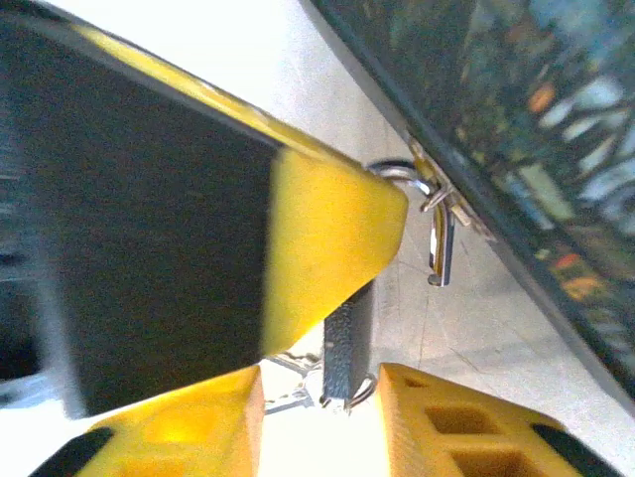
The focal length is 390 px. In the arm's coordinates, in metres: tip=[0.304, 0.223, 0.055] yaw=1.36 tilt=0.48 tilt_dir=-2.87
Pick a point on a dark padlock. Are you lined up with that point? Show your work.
Dark padlock: pixel (347, 343)
Spot straight below the gripper: (322, 381)
Gap right in the image ≈ 0.007 m
Gap up in the image ≈ 0.011 m
Image right, in the arm's axes = (cos(yaw), sin(yaw)) = (cos(1.36), sin(1.36)) = (0.209, 0.978)
Image up, in the arm's axes = (-sin(yaw), cos(yaw)) = (-0.978, 0.209)
Move = gap right × image right + gap up × image up = 0.007 × (0.209, 0.978) + 0.011 × (-0.978, 0.209) = (-0.009, 0.009) m
Goal = tip + move = (0.304, 0.223) + (-0.009, 0.009) = (0.295, 0.232) m
Length of the move = √((-0.009)² + 0.009²) = 0.013 m
Lined up (within 0.02 m)? 0.013 < 0.02, so yes
